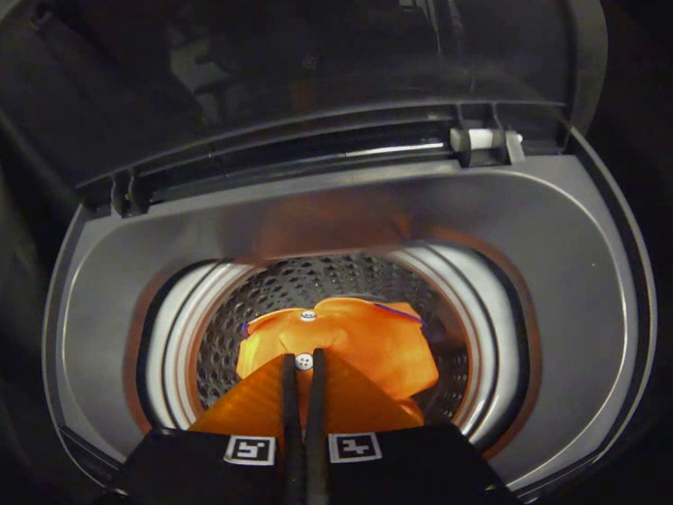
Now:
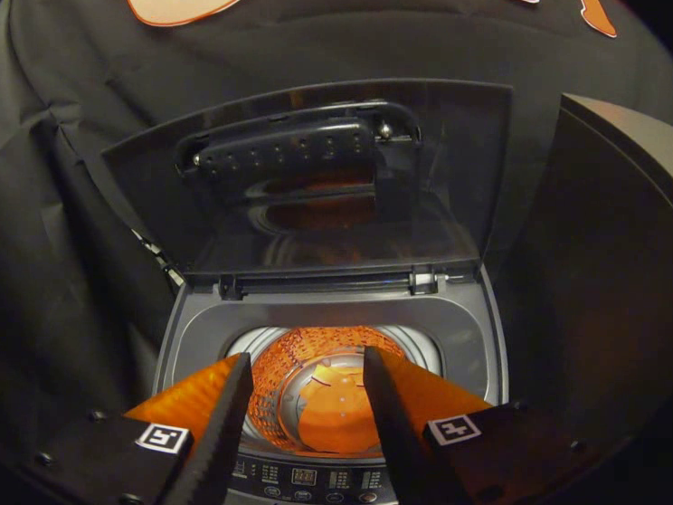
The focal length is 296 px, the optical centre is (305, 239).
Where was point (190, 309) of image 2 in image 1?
[86, 242]
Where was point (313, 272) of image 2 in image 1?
[258, 139]
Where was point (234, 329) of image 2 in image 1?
[156, 271]
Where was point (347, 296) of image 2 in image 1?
[331, 180]
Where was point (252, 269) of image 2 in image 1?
[158, 152]
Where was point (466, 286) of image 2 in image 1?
[553, 160]
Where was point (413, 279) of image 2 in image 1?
[462, 139]
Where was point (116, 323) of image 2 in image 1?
hidden
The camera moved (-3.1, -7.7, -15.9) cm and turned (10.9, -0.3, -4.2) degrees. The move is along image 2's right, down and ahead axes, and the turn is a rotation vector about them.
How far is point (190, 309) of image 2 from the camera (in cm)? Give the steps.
Match in image 1: (86, 242)
Lens distortion: too large to triangulate
Estimated depth ≈ 35.6 cm
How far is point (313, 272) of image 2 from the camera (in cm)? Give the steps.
Match in image 1: (258, 139)
Lens distortion: too large to triangulate
Estimated depth ≈ 32.4 cm
